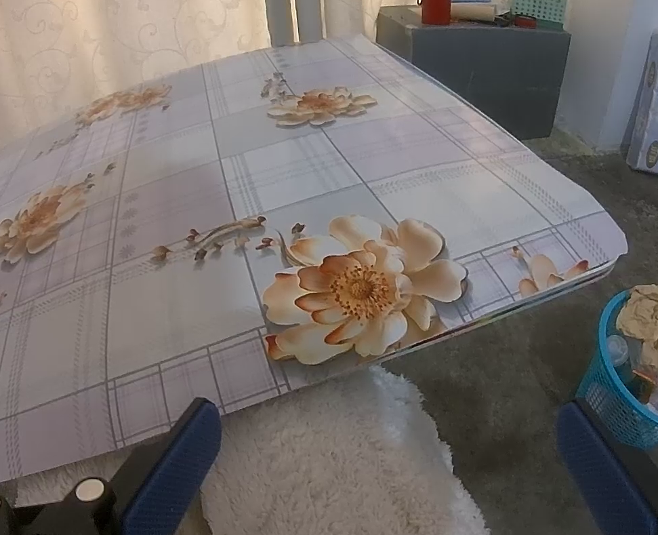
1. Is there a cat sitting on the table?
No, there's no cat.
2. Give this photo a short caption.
Gripper before a floral-covered table
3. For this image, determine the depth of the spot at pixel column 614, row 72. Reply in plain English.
It's roughly 0.995m from the lens.
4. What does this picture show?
A table covered with a plaid, flower-printed cloth stands in a room with a pale curtain, a dark grey box-like piece behind it, a blue basket on the floor and gripper fingers at the bottom edge.
